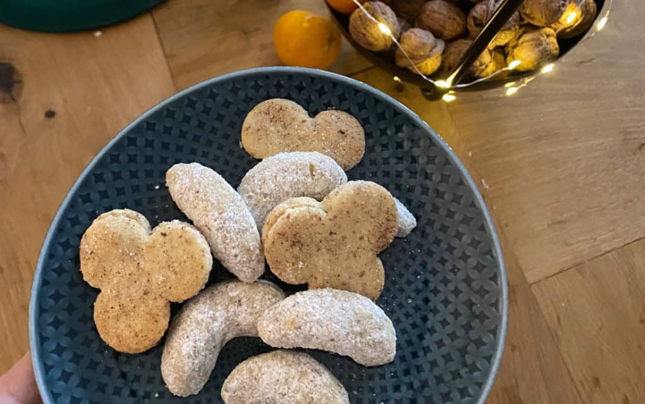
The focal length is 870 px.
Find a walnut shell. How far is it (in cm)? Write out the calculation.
Pixel: (420, 51)
Opposite edges: (400, 44), (440, 59)
Size in the image = √((440 − 400)² + (59 − 44)²) = 43 px
True size ≈ 3.2 cm
Distance = focal length × true size / size in the image = 870 × 3.2 / 43 = 64.7 cm
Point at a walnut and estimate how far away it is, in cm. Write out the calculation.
Pixel: (457, 54)
Opposite edges: (443, 54), (490, 63)
Size in the image = √((490 − 443)² + (63 − 54)²) = 48 px
True size ≈ 3.6 cm
Distance = focal length × true size / size in the image = 870 × 3.6 / 48 = 65.2 cm
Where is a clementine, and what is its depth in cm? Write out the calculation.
Pixel: (306, 39)
Opposite edges: (273, 28), (339, 51)
Size in the image = √((339 − 273)² + (51 − 28)²) = 70 px
True size ≈ 5.6 cm
Distance = focal length × true size / size in the image = 870 × 5.6 / 70 = 69.6 cm
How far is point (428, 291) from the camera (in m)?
0.58
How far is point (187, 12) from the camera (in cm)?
74.7
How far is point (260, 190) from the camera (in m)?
0.57
